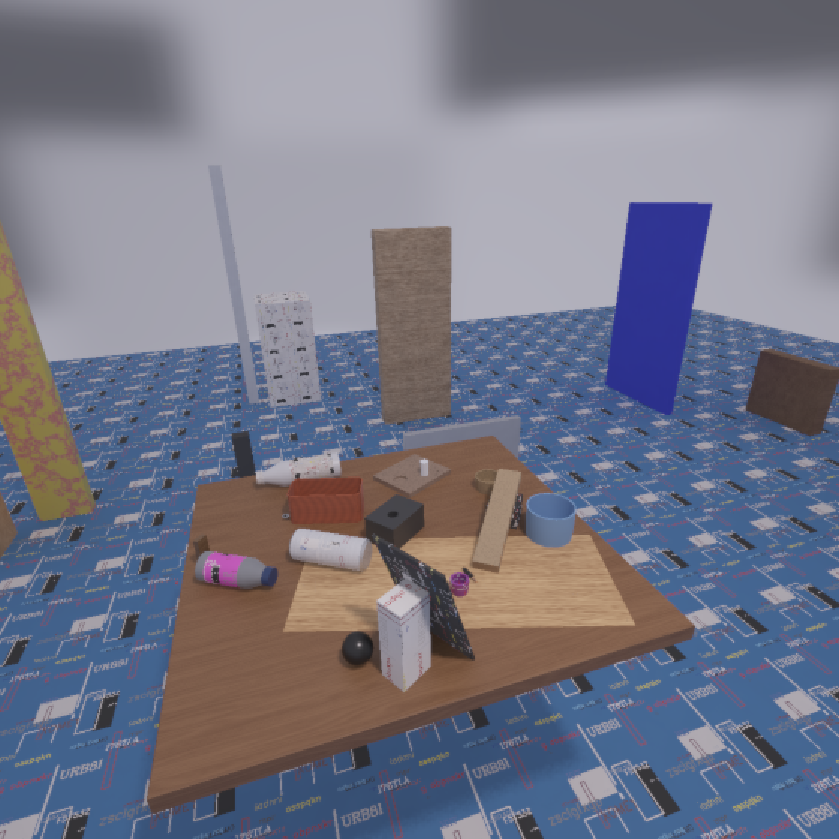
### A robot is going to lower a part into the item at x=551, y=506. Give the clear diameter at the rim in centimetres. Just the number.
8

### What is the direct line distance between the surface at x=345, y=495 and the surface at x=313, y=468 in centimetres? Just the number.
17

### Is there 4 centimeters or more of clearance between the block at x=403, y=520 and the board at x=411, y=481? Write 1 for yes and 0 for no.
1

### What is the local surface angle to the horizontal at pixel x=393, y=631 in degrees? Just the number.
90

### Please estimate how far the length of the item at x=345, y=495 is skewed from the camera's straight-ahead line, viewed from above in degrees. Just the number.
90

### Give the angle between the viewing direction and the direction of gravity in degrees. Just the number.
66

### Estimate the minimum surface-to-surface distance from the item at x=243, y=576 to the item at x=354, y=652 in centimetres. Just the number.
18

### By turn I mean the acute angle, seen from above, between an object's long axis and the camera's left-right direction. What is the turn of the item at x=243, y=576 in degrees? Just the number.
14

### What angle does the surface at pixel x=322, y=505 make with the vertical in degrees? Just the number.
0

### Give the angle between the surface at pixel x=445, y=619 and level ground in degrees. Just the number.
71

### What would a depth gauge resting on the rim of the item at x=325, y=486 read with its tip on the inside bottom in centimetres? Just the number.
6

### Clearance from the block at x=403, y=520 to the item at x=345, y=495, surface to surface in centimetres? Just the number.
5

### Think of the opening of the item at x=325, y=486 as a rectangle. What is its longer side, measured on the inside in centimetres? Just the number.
14

